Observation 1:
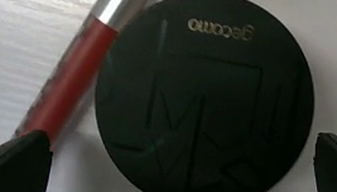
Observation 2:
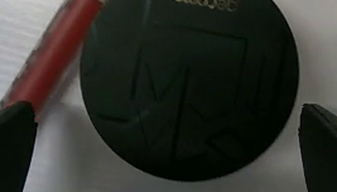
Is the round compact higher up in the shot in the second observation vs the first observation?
Yes.
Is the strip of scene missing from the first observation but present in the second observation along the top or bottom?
Bottom.
